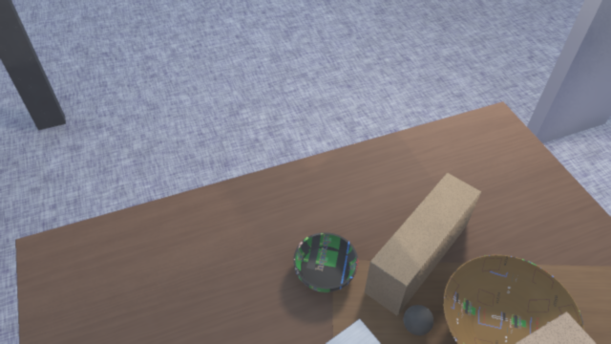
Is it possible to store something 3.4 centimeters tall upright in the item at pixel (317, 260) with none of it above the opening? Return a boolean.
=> False
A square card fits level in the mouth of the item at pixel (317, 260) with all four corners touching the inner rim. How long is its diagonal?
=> Roughly 8.8 centimeters.
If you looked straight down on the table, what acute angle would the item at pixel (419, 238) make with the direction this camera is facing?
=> Roughly 39 deg.
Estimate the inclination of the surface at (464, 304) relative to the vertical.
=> Roughly 54 deg.
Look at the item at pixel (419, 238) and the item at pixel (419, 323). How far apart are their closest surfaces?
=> Roughly 0.8 centimeters.
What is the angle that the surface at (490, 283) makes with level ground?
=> Roughly 38 deg.
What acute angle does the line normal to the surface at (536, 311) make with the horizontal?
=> Roughly 55 deg.
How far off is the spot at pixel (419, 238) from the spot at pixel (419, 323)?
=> Roughly 11.1 centimeters.
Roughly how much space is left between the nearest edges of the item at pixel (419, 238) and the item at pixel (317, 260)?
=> Roughly 2.0 centimeters.
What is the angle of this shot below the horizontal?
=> Roughly 49 deg.
